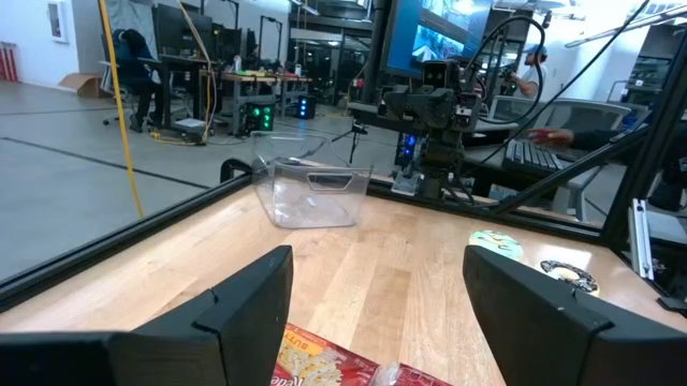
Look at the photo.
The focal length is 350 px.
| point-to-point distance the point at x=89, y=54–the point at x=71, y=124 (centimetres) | 190 |
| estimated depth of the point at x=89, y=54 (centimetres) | 541 |
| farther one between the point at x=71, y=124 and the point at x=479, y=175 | point at x=71, y=124 |
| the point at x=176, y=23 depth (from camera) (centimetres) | 431 |
